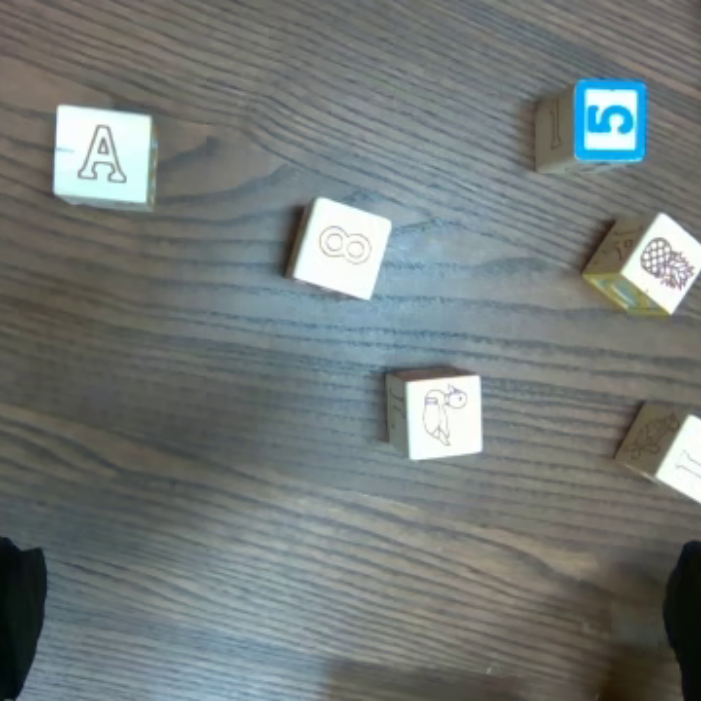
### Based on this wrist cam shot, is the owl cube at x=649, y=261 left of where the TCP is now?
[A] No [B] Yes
A

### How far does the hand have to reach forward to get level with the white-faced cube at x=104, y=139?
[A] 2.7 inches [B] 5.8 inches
B

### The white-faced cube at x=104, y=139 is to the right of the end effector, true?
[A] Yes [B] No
B

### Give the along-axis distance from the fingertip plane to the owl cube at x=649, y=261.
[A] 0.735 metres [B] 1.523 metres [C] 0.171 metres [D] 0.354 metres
C

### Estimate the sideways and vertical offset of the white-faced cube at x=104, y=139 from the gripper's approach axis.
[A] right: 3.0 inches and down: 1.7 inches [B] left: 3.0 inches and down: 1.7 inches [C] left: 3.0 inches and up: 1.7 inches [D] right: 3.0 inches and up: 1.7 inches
C

